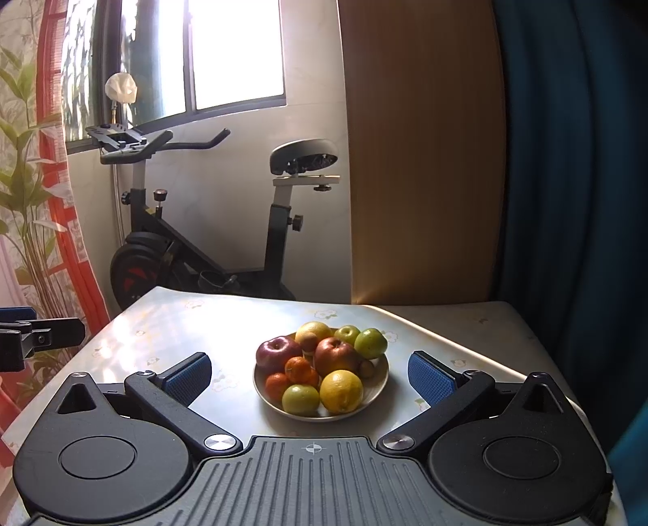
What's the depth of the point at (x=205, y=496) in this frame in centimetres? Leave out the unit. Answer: 4.1
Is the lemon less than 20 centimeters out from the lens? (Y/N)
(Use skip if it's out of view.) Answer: N
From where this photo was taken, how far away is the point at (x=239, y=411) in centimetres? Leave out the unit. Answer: 38.4
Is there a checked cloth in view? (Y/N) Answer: N
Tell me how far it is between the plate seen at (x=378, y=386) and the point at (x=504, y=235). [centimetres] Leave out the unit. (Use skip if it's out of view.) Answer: 42.4
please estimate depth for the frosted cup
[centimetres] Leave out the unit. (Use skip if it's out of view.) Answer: skip
